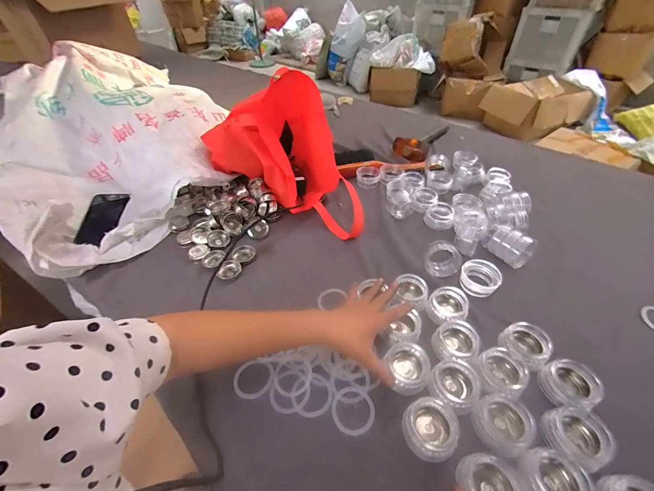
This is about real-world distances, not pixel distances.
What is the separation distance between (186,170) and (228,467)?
21.54 inches

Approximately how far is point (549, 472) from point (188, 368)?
0.429m

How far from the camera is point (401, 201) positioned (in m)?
0.650

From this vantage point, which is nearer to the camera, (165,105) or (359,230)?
(359,230)

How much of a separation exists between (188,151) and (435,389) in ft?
2.275

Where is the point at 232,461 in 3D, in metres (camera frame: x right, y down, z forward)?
(-0.110, 0.252, 0.344)

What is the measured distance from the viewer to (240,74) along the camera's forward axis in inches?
76.74

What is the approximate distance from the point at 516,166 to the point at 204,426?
1058 mm

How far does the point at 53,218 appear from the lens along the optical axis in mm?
517

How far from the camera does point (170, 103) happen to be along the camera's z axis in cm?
82.6

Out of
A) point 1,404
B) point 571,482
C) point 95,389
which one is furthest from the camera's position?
point 571,482

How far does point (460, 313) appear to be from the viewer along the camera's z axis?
1.517 ft

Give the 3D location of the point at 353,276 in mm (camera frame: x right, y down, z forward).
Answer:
(51, 58, 554)

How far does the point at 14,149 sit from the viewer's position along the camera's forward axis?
0.745m

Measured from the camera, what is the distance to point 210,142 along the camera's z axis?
686mm

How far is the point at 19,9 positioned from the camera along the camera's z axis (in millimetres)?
1408

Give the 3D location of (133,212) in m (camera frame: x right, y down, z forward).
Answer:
(-0.417, -0.071, 0.631)

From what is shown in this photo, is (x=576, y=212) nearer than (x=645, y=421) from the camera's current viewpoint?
No

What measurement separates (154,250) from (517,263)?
2.416 feet

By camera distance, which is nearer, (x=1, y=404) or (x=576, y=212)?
(x=1, y=404)

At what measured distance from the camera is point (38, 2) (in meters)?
1.370

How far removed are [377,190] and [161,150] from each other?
0.544 meters

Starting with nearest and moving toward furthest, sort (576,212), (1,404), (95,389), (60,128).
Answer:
(1,404)
(95,389)
(576,212)
(60,128)
